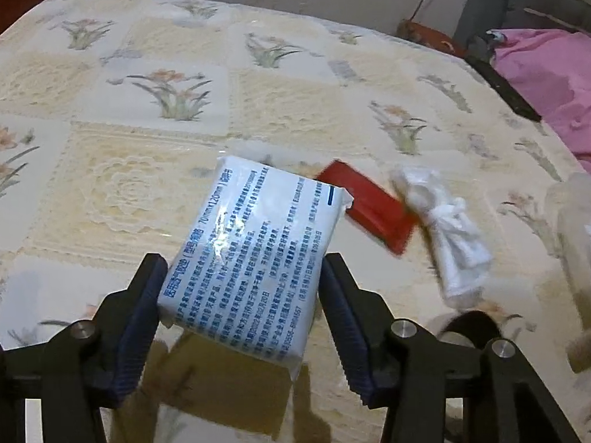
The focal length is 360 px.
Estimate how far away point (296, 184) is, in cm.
13.8
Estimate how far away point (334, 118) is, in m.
0.282
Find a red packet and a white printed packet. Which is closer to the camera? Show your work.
Red packet: pixel (376, 212), depth ~ 20.5 cm
White printed packet: pixel (245, 274), depth ~ 11.1 cm
Comparison: 11.1 < 20.5
Closer to the camera: white printed packet
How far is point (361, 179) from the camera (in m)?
0.221
